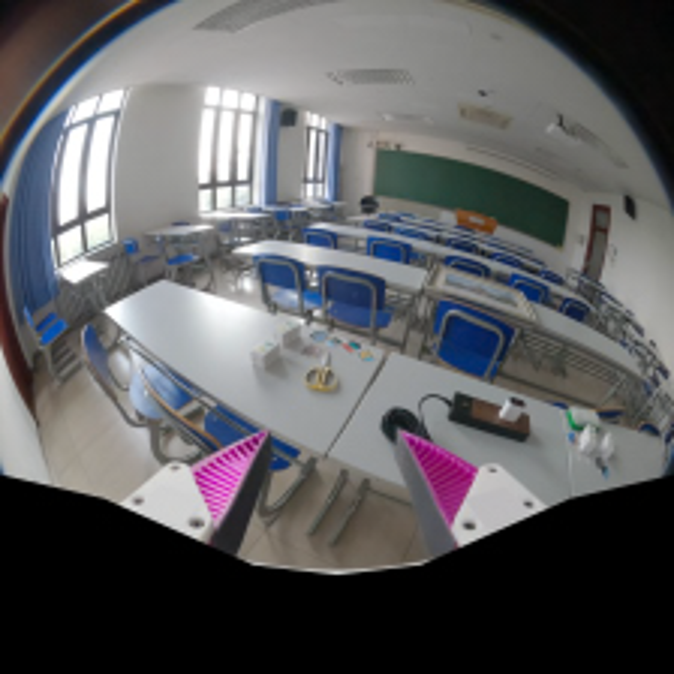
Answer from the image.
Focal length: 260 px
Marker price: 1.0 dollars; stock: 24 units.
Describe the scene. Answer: This is a wide fisheye view of an empty classroom with rows of pale tables and blue chairs facing a board at the front. Tall windows with blue curtains line the left wall. Small items and a black power strip sit on the nearest tables.
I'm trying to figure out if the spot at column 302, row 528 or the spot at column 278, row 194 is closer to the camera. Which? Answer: spot at column 302, row 528
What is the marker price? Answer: The marker price is 1.0 dollars.
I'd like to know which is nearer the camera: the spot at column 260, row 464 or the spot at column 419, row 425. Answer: spot at column 260, row 464
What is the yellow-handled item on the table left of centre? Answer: It looks like a pair of scissors.
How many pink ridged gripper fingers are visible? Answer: Two fingers.
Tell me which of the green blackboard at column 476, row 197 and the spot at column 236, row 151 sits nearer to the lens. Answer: spot at column 236, row 151
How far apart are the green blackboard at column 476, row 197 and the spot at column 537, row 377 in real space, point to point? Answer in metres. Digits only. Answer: 5.4
